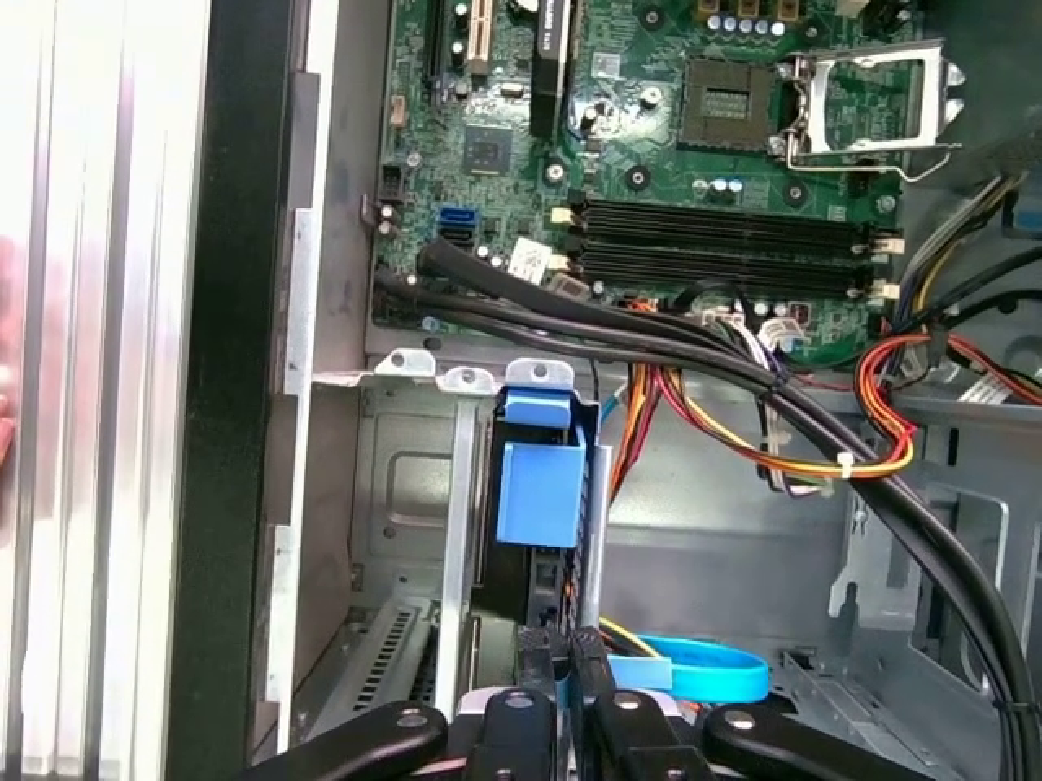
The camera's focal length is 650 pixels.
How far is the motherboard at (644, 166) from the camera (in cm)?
30.9
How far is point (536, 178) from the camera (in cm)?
30.3
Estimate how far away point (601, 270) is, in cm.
29.8
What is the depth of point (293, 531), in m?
0.159
